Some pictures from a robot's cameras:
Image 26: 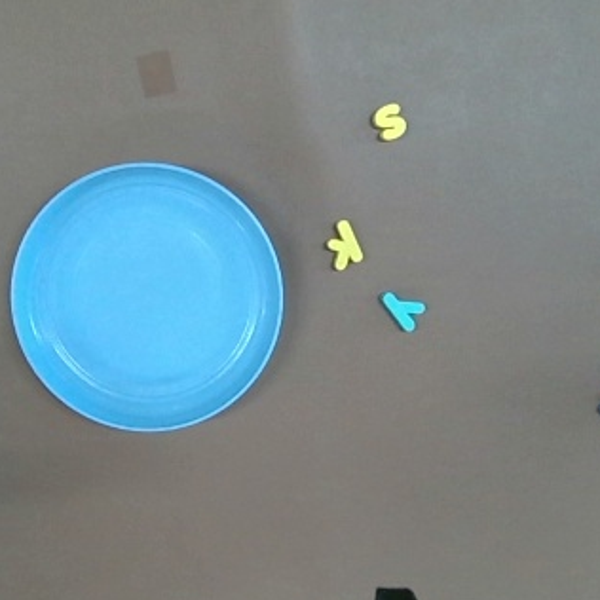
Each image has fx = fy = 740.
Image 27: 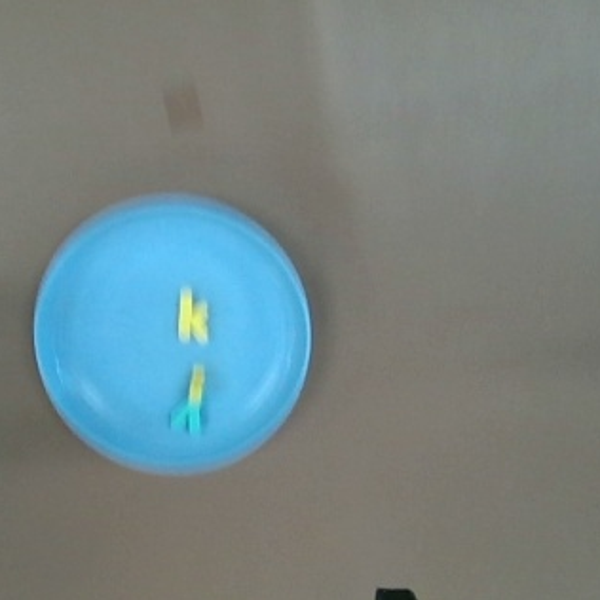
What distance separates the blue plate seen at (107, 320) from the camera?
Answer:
0.544 m
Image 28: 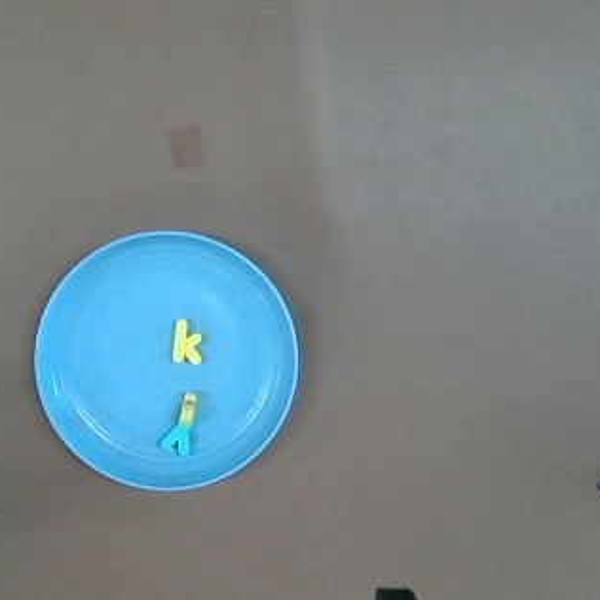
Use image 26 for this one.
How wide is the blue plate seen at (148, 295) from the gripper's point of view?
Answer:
0.199 m
